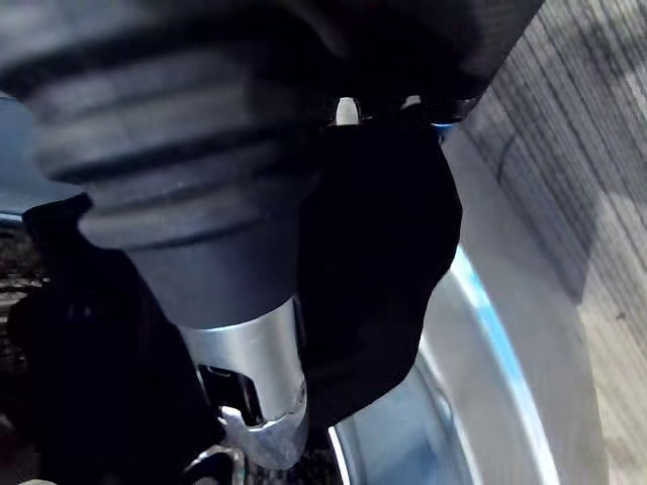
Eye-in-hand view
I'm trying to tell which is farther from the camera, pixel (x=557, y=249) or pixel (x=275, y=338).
pixel (x=557, y=249)
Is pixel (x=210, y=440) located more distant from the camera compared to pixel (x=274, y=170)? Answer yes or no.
yes
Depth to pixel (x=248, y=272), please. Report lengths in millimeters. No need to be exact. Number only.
56
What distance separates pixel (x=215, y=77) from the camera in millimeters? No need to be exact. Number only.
47
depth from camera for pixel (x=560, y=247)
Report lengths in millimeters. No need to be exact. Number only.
344
